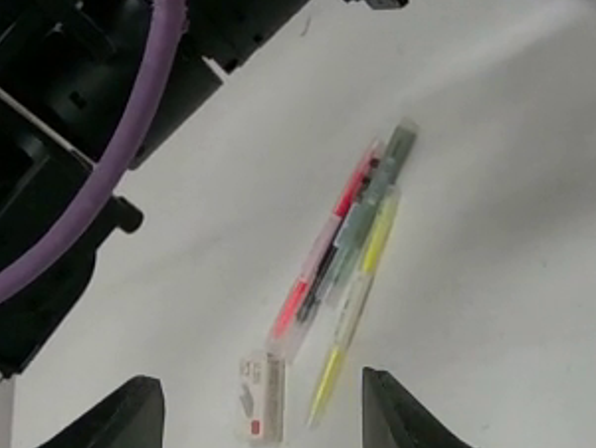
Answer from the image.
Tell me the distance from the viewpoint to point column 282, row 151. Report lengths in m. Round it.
0.56 metres.

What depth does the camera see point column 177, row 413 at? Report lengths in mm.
590 millimetres.

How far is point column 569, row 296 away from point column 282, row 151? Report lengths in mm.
255 millimetres.

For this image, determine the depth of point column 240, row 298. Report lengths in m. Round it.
0.56 metres.

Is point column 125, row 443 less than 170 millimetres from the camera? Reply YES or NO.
YES.

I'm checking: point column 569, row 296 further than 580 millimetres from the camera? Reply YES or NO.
NO.

